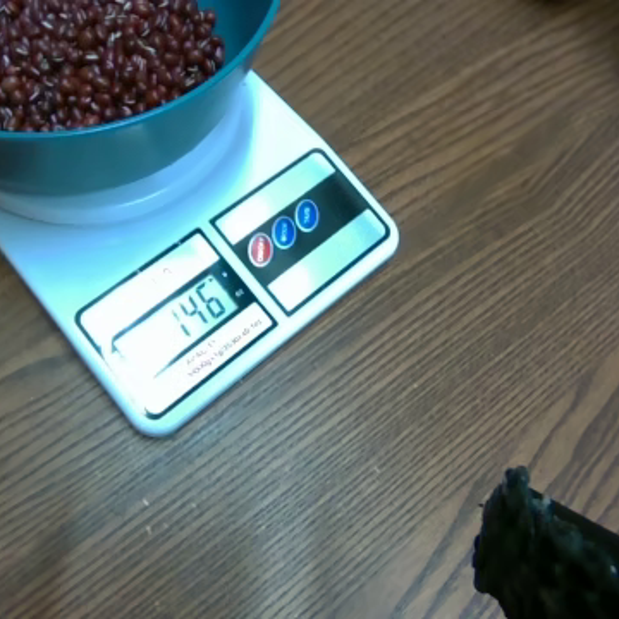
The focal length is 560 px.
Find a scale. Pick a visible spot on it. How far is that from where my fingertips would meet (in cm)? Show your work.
Where the fingertips would meet: pixel (222, 509), depth ≈ 9.5 cm
Scale: pixel (184, 265), depth ≈ 24.3 cm
Forward = object depth − fingertip depth = 24.3 − 9.5 = 14.8 cm
Right of the fingertips ≈ -1.8 cm
Down from the fingertips ≈ -5.4 cm
Distance = √(forward² + right² + down²) = √(14.8² + (-1.8)² + (-5.4)²) = 15.9 cm
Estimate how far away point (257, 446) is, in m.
0.237
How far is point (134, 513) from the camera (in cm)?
22.5
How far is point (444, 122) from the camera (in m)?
0.306
